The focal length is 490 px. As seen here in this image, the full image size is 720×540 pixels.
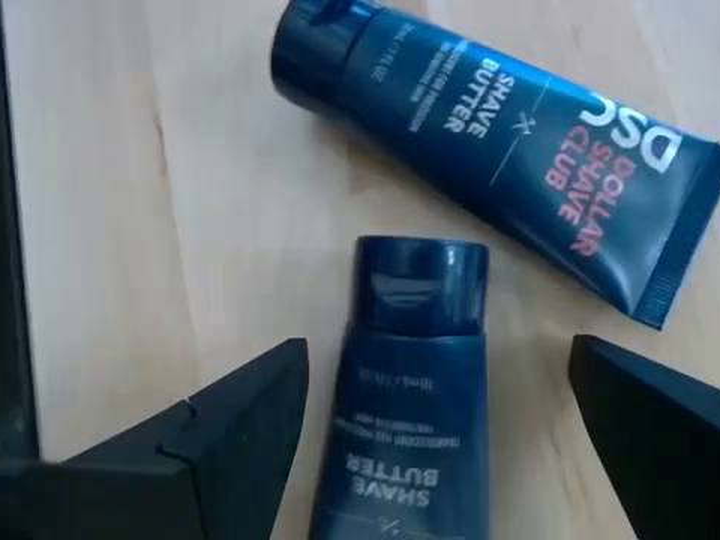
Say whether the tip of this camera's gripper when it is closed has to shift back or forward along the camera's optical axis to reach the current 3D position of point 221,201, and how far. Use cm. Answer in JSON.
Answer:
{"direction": "forward", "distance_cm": 2.4}

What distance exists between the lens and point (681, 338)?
0.322ft

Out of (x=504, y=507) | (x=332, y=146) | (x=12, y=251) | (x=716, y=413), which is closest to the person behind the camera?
(x=716, y=413)

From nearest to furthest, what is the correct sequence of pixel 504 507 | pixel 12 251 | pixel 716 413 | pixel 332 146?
pixel 716 413 < pixel 504 507 < pixel 332 146 < pixel 12 251

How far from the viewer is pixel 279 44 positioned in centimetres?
10.7

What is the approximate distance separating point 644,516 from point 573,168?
0.065 meters

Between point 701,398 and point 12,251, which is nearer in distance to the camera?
point 701,398

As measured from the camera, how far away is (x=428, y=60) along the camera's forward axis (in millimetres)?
97

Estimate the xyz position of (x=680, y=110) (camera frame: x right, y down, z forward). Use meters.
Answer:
(0.073, -0.036, 0.104)

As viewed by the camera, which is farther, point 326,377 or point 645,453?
point 326,377

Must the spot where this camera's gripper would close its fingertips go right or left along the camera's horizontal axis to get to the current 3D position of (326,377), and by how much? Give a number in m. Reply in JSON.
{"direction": "left", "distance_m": 0.028}

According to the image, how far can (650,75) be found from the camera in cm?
10.7

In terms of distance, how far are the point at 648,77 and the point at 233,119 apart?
0.105 m

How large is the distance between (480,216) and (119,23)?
12.4 cm

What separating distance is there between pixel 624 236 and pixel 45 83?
0.545 ft

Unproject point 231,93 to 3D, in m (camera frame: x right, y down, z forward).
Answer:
(-0.035, -0.048, 0.136)

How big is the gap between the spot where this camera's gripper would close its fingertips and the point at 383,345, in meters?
0.023

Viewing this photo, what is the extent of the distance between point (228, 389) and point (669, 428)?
6.9cm

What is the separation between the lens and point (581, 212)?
0.094m

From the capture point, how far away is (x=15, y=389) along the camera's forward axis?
0.140 meters

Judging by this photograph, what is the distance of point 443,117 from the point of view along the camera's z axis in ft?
0.315

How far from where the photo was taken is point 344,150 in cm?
12.5

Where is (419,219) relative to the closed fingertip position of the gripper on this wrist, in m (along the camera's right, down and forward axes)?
(-0.006, -0.031, 0.009)

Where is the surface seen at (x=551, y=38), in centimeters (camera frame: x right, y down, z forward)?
(4.6, -5.6, 11.4)

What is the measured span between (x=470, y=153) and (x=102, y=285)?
105 millimetres

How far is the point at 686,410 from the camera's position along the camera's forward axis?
0.218 feet

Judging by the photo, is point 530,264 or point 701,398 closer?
point 701,398
